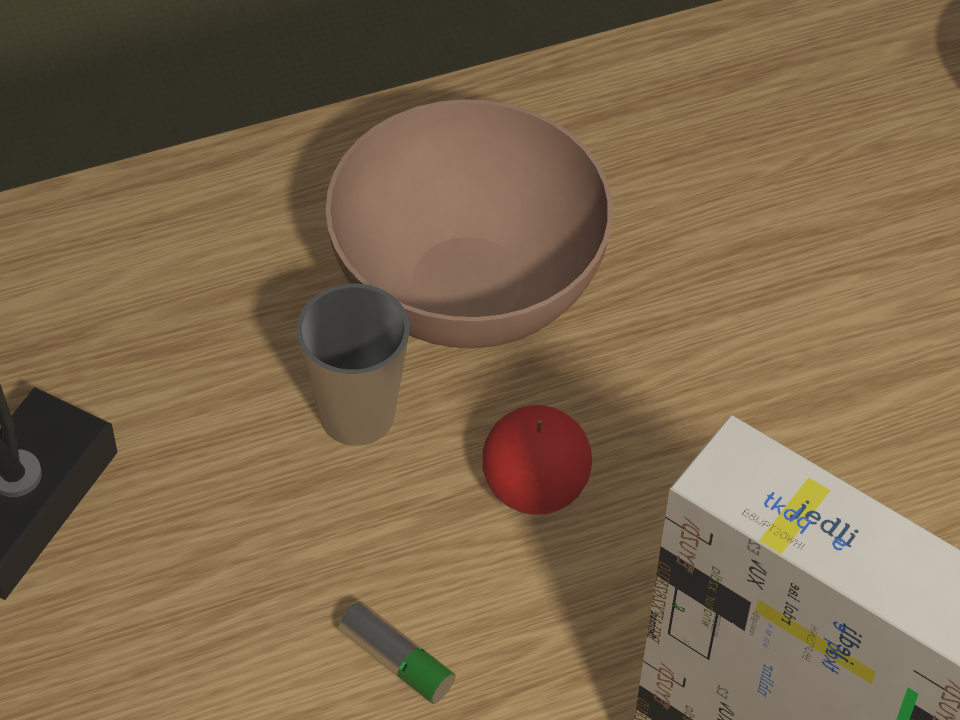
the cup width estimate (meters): 0.06
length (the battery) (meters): 0.07
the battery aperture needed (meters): 0.02
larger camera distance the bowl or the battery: bowl
